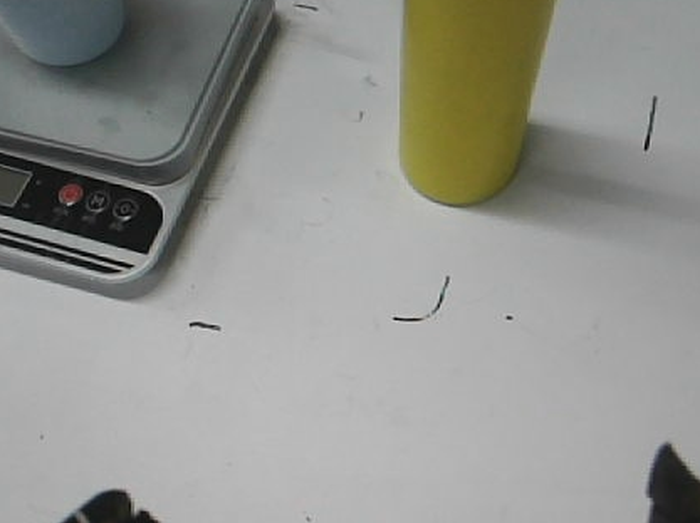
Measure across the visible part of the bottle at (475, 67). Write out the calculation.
True span: about 5.9 cm
Opposite edges: (401, 65), (537, 70)
Span in the image = sqrt((537 - 401)^2 + (70 - 65)^2) = 136 px
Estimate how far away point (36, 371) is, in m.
0.391
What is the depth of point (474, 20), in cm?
31.6
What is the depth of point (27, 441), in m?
0.375
